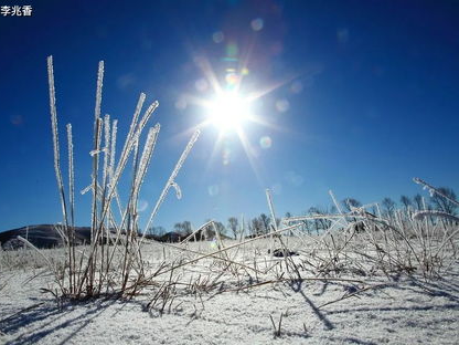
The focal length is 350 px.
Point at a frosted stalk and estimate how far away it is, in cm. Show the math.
Position in the image: (56, 133)
Endpoints: (50, 55), (65, 223)
Apparent span = sqrt((65 - 50)^2 + (223 - 55)^2) = 169 px
Physical span ≈ 21.0 cm
Distance from the camera = focal length * physical span / apparent span = 350 * 21.0 / 169 = 43.5 cm
